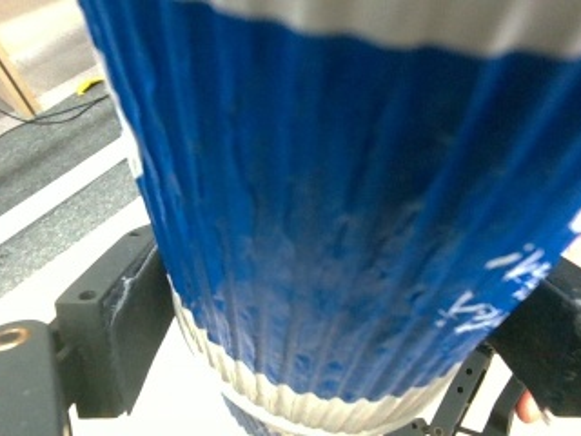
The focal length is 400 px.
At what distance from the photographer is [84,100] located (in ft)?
5.210

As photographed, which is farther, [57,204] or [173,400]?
[57,204]

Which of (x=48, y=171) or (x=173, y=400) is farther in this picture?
(x=48, y=171)

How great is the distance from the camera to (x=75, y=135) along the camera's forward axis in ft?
4.858

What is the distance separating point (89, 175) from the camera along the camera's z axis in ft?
4.466

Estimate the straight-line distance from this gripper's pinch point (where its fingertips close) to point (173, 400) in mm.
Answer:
361

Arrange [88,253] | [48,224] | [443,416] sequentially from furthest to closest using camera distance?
[48,224] > [88,253] > [443,416]

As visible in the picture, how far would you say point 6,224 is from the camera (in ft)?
4.035

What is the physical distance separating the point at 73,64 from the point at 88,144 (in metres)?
0.535

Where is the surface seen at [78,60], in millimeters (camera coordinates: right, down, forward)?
(-954, -709, 1744)

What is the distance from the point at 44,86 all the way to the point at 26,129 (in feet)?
0.865

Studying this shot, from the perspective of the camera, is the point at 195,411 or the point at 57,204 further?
the point at 57,204

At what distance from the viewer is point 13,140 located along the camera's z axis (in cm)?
144.8

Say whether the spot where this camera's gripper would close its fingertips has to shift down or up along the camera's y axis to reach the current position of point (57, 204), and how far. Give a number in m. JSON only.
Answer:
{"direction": "up", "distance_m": 0.053}

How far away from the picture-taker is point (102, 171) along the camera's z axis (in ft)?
4.496

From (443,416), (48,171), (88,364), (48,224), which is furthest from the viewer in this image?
(48,171)

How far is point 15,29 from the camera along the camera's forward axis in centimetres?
145.5

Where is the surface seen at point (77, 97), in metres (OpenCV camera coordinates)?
(-0.881, -0.499, 1.599)

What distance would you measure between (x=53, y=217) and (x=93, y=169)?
218 millimetres

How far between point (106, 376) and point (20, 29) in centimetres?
188.4

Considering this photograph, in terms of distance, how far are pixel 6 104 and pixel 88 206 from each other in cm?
63.8

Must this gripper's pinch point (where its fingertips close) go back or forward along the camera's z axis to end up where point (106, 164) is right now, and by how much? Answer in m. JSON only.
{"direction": "forward", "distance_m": 1.278}

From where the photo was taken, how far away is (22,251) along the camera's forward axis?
1.179m

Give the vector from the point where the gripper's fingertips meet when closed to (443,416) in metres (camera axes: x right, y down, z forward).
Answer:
(0.075, 0.099, 0.099)

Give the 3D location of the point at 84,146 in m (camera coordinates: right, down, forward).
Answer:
(-0.772, -0.269, 1.452)

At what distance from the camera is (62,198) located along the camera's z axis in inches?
51.18

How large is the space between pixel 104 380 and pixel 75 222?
135.4 centimetres
